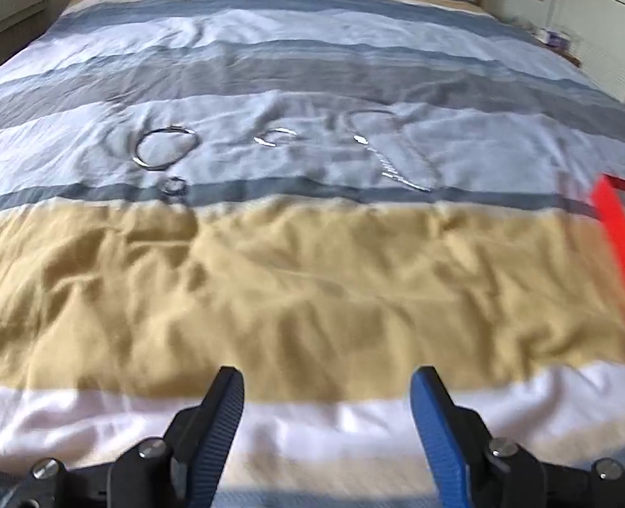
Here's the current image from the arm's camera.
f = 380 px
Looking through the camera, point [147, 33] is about 70.5 centimetres away.
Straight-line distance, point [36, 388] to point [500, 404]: 28.8 centimetres.
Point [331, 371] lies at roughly 21.0 centimetres from the camera.
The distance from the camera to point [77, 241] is 25.2 centimetres.
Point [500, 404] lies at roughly 19.6 centimetres from the camera.
